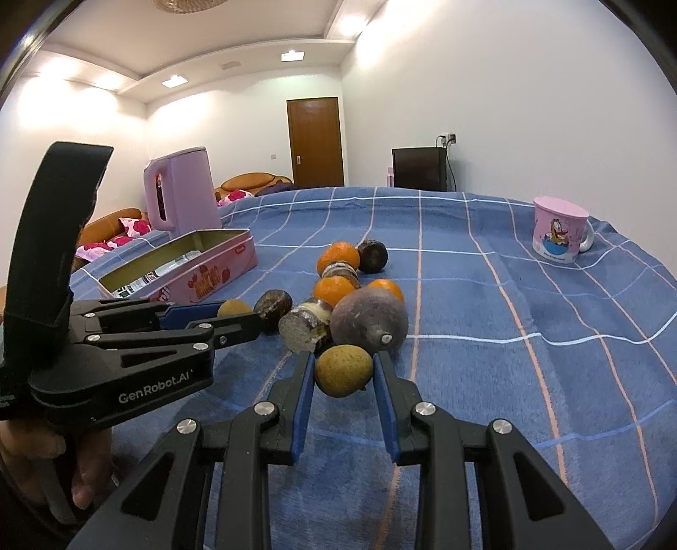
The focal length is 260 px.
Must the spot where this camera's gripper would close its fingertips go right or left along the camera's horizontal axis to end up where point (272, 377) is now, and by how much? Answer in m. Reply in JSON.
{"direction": "left", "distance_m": 0.047}

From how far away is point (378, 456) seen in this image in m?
0.11

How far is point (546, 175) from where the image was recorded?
80.7cm

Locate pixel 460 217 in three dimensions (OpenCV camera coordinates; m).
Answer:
(0.214, -0.134, 0.421)

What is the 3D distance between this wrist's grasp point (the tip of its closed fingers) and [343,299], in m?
0.05

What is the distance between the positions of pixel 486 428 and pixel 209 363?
0.353 feet

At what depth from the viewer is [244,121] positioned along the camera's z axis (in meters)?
3.47

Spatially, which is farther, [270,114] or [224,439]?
[270,114]

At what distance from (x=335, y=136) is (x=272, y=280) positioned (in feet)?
15.03

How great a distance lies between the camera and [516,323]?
18.0 cm

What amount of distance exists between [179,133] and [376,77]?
3356 millimetres

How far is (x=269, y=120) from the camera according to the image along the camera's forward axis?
11.754ft

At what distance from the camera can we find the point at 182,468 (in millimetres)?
44

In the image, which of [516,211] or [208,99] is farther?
[208,99]

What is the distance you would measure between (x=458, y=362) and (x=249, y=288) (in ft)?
0.73

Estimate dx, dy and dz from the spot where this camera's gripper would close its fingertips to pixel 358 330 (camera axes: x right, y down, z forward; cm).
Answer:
(0.9, -1.4, 2.2)

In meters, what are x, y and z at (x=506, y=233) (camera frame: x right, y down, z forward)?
(0.293, -0.103, 0.386)

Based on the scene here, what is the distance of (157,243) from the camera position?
525 mm

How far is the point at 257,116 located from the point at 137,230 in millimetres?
2706

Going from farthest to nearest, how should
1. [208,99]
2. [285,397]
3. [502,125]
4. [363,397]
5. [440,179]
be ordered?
[208,99], [440,179], [502,125], [363,397], [285,397]

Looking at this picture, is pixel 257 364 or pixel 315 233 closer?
pixel 257 364

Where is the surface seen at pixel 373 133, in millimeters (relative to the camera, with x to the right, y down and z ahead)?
(402, -1961, 2779)

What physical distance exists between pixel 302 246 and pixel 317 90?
463.8 cm

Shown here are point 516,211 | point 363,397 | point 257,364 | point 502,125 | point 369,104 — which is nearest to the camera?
point 363,397

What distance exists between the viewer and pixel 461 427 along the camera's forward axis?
6.8cm

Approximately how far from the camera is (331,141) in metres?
4.02

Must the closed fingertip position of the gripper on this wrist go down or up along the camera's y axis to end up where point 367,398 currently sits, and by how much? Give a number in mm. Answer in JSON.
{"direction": "down", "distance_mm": 26}
